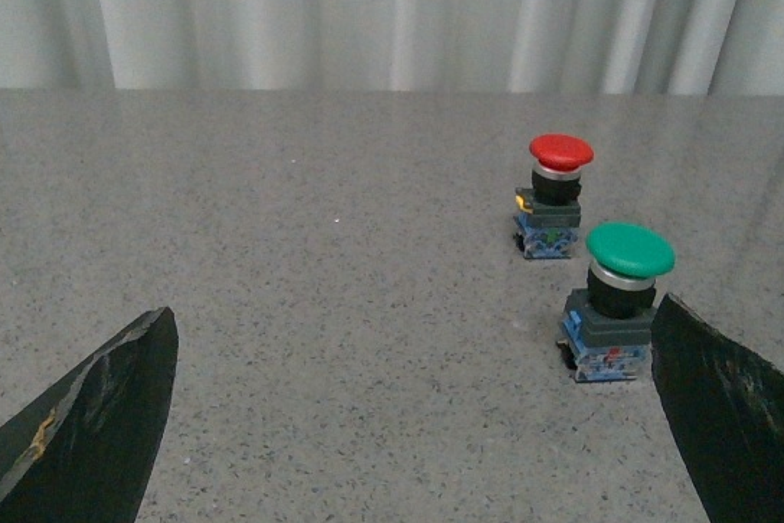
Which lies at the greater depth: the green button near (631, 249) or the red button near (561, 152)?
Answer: The red button.
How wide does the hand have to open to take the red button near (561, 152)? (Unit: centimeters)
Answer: 3.6 cm.
